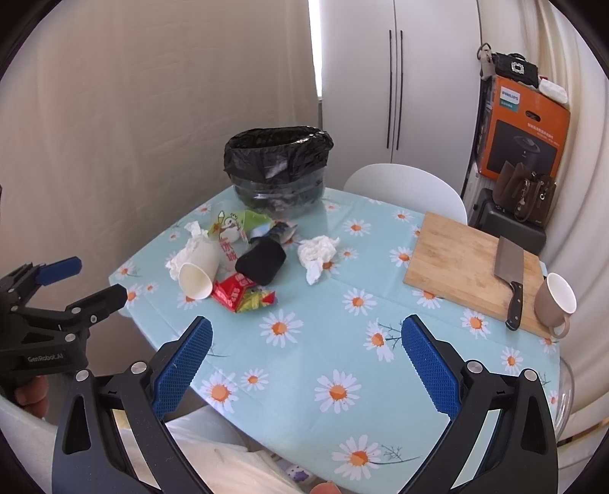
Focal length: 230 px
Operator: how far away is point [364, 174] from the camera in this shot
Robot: Around 67.5 centimetres
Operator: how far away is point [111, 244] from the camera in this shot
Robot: Around 58.6 centimetres
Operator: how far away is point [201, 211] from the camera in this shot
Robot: Around 62.8 centimetres
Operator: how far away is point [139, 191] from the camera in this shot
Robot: Around 62.5 centimetres
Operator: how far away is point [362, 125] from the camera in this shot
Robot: Around 130.0 centimetres
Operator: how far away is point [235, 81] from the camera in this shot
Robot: Around 75.7 centimetres
